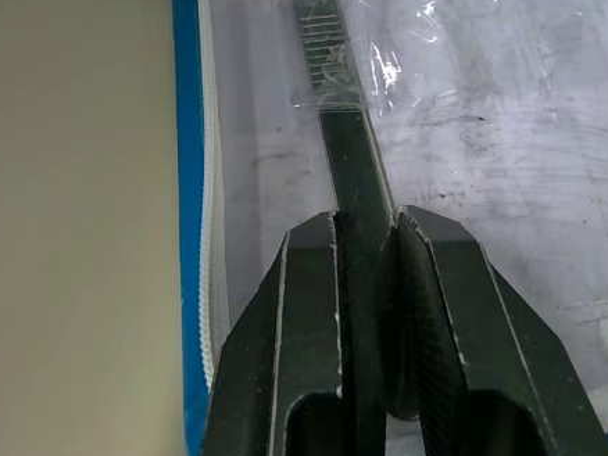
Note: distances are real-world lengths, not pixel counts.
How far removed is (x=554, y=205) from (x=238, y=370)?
3.22 inches

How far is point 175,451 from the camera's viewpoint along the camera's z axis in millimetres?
106

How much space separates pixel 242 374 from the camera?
63 millimetres

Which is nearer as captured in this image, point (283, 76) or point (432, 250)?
point (432, 250)

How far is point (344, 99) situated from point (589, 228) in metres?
0.059

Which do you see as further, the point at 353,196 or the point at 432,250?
the point at 353,196

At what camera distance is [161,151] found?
12.0 centimetres

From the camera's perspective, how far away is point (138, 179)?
0.387ft

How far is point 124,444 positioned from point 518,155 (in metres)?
0.100

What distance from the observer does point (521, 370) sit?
6.1 cm

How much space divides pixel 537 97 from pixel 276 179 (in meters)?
0.063

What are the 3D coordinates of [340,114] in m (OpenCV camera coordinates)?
(0.008, -0.025, 0.120)

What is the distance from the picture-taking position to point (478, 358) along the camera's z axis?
62 mm

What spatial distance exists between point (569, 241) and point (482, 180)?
2.2cm

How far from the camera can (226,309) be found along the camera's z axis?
0.361ft

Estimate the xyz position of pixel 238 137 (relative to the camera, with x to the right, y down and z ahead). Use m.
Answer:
(-0.015, -0.020, 0.121)

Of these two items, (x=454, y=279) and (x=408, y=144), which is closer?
(x=454, y=279)

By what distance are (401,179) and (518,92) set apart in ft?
0.116

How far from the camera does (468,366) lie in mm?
61

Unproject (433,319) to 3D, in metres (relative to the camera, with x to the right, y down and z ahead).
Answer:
(0.016, 0.012, 0.069)

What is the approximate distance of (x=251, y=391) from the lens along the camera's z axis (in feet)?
0.201
